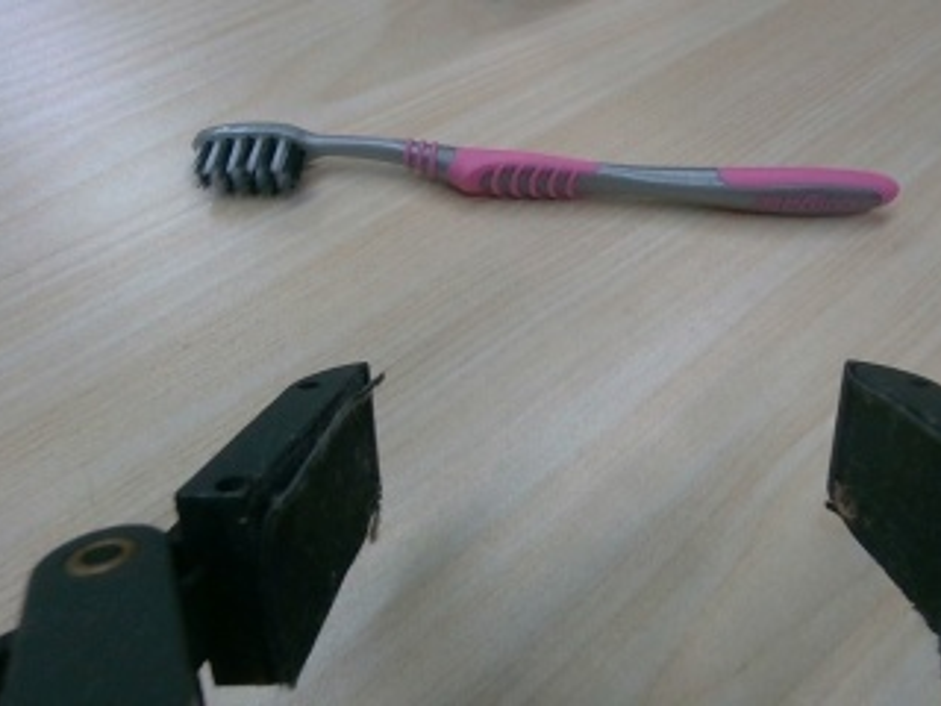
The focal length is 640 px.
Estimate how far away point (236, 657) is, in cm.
6.6
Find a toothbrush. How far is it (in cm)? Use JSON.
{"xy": [254, 154], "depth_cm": 16.3}
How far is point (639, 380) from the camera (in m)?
0.144
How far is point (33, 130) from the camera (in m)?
0.178
